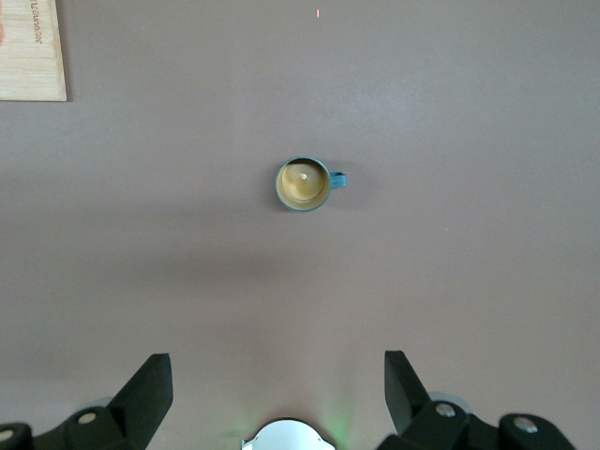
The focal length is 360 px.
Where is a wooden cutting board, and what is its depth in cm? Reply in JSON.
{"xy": [32, 74], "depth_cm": 58.8}
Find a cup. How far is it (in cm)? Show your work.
Location: (305, 183)
Endpoints: (281, 201), (325, 166)
Span in pixels = √((325 − 281)² + (201 − 166)²) = 56 px
Physical span ≈ 9.2 cm
Depth = focal length × physical span / span in pixels = 360 × 9.2 / 56 = 59.1 cm
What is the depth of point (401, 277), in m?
0.65
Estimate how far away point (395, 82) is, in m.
0.58
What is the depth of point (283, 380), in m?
0.70
